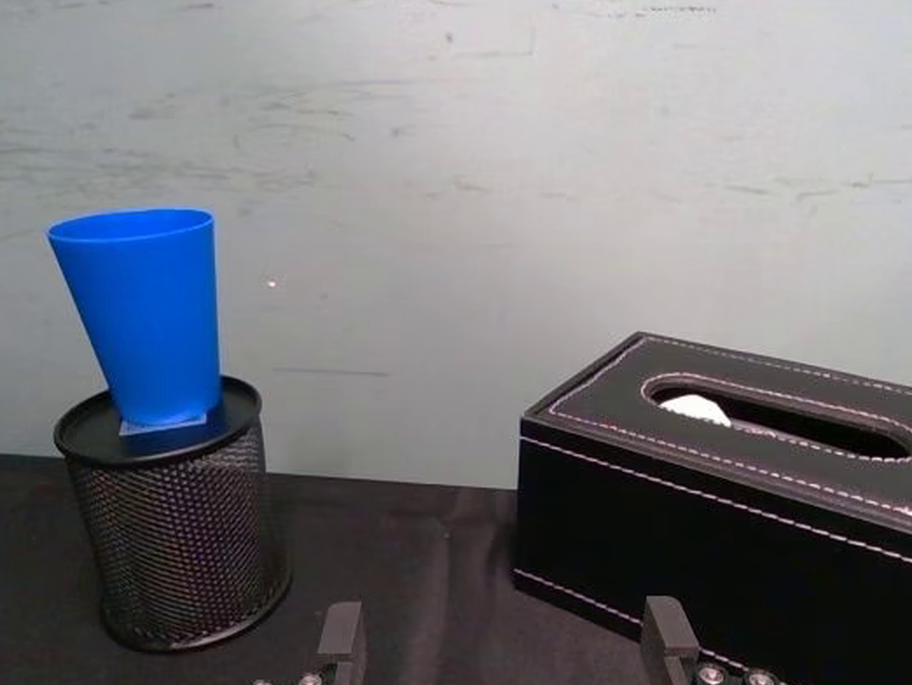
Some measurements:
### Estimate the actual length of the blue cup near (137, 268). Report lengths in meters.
0.093 meters

